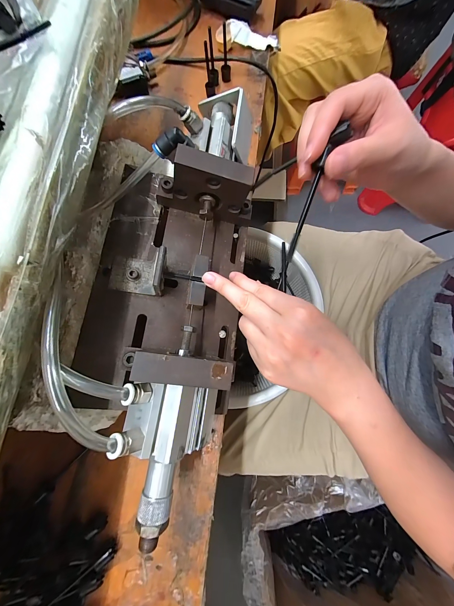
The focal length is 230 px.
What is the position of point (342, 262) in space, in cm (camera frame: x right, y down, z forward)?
(21.5, -7.6, 41.1)

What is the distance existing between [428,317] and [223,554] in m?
1.101

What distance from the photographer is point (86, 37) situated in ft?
0.579

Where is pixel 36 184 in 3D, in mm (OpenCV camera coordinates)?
(-119, -75, 148)

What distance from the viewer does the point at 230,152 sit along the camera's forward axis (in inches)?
8.78

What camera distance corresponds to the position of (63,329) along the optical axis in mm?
228

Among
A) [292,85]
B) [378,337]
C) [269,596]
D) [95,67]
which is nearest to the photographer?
[95,67]

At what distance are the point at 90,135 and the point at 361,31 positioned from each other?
2.427ft

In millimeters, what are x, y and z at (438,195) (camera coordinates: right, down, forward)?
(231, -117, 235)

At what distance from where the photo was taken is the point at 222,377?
0.561ft

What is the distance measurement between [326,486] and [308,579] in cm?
34.8

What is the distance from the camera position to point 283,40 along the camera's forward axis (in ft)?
1.506

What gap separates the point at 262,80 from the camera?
349mm

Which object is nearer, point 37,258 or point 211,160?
point 37,258

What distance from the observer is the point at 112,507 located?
9.55 inches

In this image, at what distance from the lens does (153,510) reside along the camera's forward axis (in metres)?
0.174

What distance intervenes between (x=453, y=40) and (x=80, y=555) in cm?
145.6

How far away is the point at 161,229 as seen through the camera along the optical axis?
0.823 ft

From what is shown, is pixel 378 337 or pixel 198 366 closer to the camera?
pixel 198 366

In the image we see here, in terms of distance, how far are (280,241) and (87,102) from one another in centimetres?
37.7

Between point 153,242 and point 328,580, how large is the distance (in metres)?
0.881

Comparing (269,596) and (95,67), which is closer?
(95,67)

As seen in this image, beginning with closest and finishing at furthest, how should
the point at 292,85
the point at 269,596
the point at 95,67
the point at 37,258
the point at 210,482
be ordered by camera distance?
the point at 37,258
the point at 95,67
the point at 210,482
the point at 269,596
the point at 292,85
